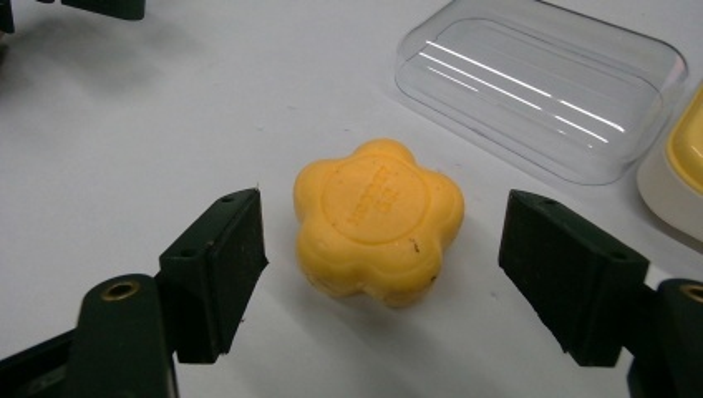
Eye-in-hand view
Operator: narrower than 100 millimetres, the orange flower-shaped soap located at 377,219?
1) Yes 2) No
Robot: 1)
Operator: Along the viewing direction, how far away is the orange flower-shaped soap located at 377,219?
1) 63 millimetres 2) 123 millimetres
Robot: 2)
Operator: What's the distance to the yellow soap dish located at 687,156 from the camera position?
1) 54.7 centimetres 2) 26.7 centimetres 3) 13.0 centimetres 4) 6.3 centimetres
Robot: 3)
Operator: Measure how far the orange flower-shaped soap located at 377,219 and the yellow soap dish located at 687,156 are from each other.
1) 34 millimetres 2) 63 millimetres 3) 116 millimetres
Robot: 3)
